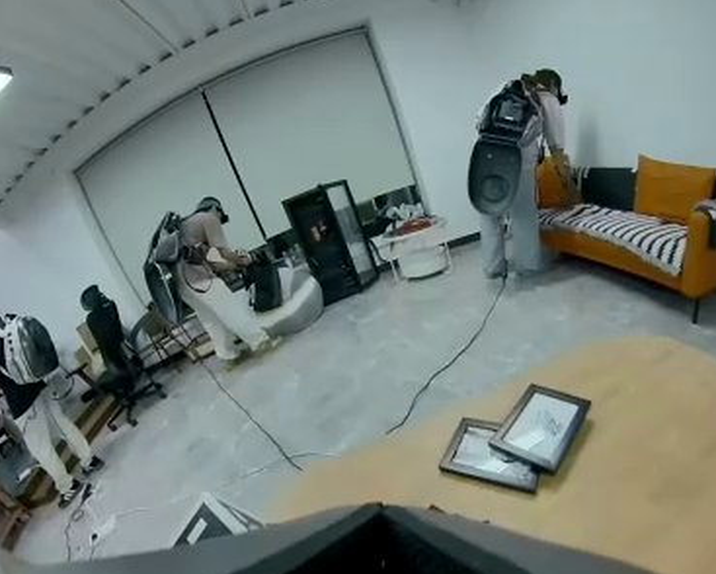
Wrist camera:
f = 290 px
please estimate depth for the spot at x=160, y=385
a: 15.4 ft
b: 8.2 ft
b: 8.2 ft
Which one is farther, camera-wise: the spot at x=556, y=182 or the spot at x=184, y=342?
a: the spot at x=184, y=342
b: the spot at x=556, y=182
a: the spot at x=184, y=342
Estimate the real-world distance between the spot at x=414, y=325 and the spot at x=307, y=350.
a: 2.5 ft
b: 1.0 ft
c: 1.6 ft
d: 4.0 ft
a: 2.5 ft
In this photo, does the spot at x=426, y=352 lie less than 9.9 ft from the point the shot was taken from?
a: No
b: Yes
b: Yes
